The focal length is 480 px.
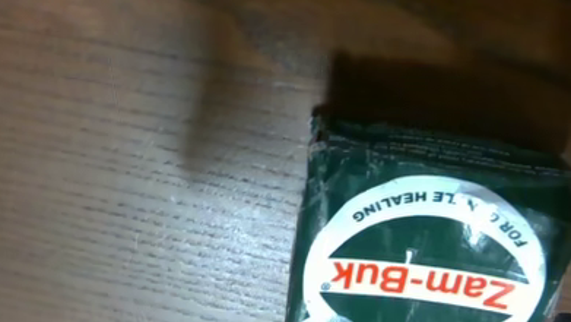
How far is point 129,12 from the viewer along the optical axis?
121mm

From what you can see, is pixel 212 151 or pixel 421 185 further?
pixel 212 151

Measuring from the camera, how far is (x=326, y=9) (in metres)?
0.116

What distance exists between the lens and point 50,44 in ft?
0.414

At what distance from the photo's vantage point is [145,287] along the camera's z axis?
0.487ft

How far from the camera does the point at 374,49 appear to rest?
0.385ft

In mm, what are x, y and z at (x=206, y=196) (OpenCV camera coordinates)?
(-22, 10, 135)

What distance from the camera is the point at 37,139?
0.445ft

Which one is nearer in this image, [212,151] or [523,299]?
[523,299]

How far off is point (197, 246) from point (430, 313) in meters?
0.069

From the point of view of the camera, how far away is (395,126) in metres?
0.118

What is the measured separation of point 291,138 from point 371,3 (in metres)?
0.038

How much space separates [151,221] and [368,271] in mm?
68

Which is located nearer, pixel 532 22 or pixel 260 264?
pixel 532 22

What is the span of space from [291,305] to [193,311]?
0.158ft

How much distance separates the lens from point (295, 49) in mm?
119

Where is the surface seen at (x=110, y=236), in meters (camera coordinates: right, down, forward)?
(-0.053, 0.023, 0.144)

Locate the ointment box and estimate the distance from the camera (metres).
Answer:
(435, 265), 0.107 metres
